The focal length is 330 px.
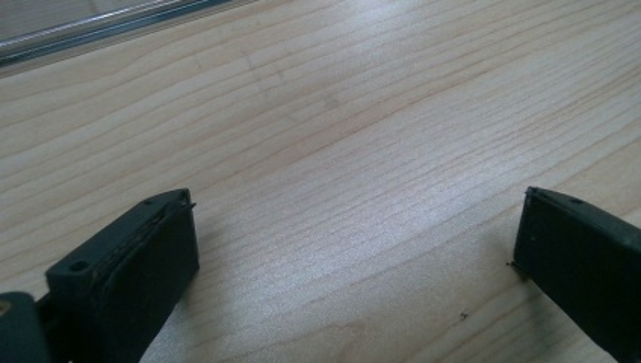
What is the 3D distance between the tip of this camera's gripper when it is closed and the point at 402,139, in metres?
0.029

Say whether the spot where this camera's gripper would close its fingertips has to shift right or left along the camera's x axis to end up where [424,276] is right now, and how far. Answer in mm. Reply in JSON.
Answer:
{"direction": "right", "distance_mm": 20}

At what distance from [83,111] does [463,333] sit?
148mm

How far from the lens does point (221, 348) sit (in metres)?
0.088

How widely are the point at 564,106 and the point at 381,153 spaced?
0.072 meters

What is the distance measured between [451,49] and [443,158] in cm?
5.3

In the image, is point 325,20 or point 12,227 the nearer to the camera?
point 12,227

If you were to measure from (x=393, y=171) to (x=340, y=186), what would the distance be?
19 millimetres

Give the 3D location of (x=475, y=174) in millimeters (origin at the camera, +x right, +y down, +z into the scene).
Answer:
(52, -2, 109)

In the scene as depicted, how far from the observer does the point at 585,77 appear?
12.7 centimetres

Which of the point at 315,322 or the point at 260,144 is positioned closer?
the point at 315,322

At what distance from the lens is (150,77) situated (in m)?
0.129

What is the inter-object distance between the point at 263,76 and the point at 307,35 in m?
0.028

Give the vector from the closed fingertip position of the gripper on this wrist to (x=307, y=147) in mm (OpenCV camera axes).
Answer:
(-14, -19, 1)

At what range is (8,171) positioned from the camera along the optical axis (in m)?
0.111

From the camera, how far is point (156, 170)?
4.38 inches

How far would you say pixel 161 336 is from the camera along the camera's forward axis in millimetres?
89

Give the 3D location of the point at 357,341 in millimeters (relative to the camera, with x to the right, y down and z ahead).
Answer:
(10, 43, 88)

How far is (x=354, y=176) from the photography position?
10.9 centimetres

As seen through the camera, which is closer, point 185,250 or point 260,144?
point 185,250

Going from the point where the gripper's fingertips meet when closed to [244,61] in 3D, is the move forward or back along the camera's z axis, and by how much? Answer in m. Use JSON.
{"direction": "forward", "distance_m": 0.019}

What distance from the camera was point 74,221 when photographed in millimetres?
104

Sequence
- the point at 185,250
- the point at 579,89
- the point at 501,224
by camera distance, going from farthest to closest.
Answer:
1. the point at 579,89
2. the point at 501,224
3. the point at 185,250

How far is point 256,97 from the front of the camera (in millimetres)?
124

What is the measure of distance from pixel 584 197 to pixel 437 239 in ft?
0.168

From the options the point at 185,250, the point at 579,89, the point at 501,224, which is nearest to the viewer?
the point at 185,250

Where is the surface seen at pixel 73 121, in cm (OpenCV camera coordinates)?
(-9.1, -2.2, 12.0)
